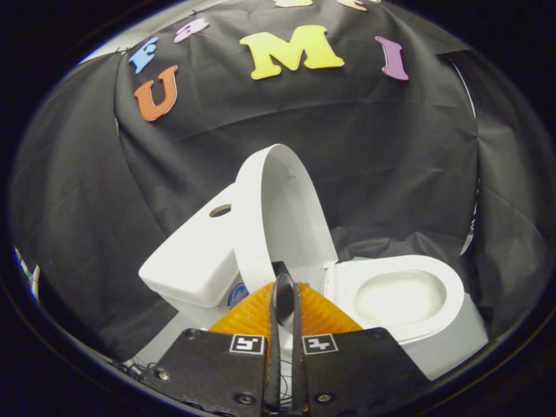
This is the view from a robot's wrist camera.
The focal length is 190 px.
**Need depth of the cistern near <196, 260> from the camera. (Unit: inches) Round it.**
Around 7 inches.

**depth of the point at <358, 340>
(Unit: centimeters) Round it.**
The depth is 6 centimeters.

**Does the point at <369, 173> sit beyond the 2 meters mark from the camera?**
no

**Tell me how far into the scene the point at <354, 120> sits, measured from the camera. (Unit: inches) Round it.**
Somewhere near 28 inches.

